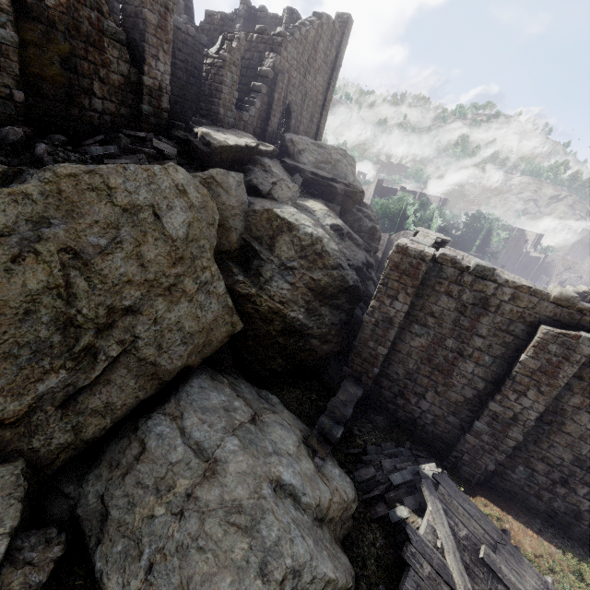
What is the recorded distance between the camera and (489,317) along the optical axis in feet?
32.4

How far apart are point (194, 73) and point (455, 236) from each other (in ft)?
158

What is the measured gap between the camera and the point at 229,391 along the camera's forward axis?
949 cm

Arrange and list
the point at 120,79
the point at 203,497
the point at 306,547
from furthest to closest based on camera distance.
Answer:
the point at 120,79 > the point at 203,497 > the point at 306,547

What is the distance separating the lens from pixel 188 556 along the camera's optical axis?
5.55m

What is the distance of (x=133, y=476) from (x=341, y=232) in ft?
43.3

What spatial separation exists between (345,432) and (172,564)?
7375mm

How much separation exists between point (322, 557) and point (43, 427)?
21.4 feet

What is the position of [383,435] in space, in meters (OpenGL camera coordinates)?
(3.47, -5.55, -11.64)

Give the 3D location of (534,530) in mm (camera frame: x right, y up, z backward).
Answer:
(8166, -8041, -10070)

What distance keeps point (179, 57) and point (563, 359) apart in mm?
24145

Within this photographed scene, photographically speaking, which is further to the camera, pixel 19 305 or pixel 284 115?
pixel 284 115

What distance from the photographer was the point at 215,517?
19.9 feet

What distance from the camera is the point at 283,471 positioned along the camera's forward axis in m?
7.45

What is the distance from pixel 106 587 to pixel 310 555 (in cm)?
379

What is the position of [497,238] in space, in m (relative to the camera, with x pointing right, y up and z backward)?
(33.10, 9.27, -48.25)

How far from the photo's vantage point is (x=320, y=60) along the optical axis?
922 inches

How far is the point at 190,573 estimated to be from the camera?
5352 mm

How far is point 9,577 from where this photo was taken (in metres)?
5.03

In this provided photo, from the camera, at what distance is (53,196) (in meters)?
6.68

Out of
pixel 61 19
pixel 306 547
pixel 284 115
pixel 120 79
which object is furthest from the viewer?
pixel 284 115

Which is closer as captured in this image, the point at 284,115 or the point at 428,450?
the point at 428,450
